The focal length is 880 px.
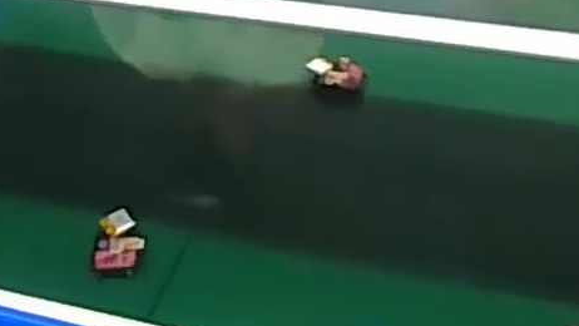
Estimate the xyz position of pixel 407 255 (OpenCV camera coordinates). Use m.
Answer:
(0.178, 0.139, 1.351)

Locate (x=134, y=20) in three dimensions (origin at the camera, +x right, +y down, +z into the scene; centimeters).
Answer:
(-27.7, -25.5, 156.2)

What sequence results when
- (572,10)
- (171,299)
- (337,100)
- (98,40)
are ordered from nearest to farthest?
(171,299) → (337,100) → (572,10) → (98,40)

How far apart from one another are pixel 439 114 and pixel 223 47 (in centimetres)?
41.5

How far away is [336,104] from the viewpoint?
827mm

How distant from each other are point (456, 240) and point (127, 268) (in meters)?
0.777

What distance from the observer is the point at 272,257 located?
66.3cm

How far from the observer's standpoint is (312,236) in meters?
1.370

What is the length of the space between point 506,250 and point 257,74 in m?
0.527

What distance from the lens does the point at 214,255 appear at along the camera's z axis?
0.658m

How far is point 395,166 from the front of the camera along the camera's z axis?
1.331 m

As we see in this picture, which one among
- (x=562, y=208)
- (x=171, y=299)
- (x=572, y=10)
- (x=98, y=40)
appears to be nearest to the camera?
(x=171, y=299)

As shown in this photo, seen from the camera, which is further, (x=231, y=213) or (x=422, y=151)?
(x=231, y=213)

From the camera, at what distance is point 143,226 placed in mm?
677

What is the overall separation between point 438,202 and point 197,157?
0.561 meters

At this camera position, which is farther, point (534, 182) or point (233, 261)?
point (534, 182)

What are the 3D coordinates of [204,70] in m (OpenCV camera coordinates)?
(-0.156, -0.169, 1.610)

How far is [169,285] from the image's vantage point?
64.7 cm

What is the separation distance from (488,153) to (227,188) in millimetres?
593

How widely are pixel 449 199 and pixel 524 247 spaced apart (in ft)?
0.415

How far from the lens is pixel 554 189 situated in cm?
128.9

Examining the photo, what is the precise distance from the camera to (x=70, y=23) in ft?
5.389
